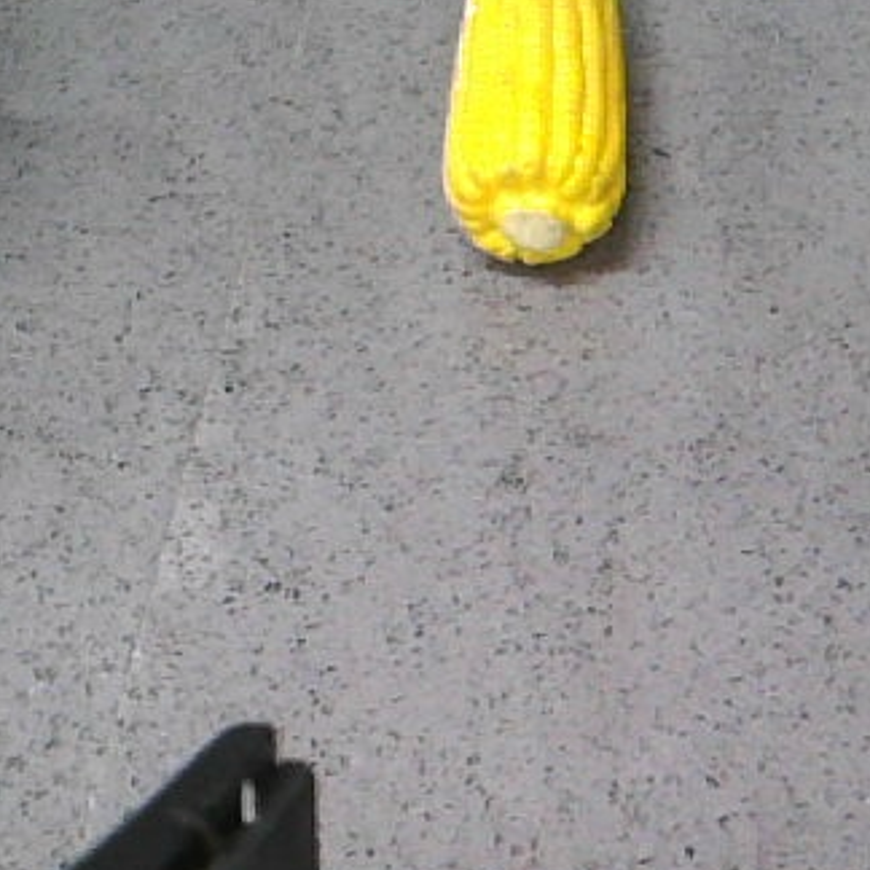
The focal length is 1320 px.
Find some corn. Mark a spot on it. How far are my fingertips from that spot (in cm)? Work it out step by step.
Where the fingertips would meet: at (616, 809), depth ≈ 11.7 cm
Corn: at (533, 154), depth ≈ 35.2 cm
Ahead = object depth - fingertip depth = 35.2 - 11.7 = 23.5 cm
Right of the fingertips ≈ -1.6 cm
Down from the fingertips ≈ -11.0 cm
Distance = √(ahead² + right² + down²) = √(23.5² + (-1.6)² + (-11.0)²) = 26.0 cm
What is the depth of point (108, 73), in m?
0.445
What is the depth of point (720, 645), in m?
0.307
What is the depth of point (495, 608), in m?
0.315
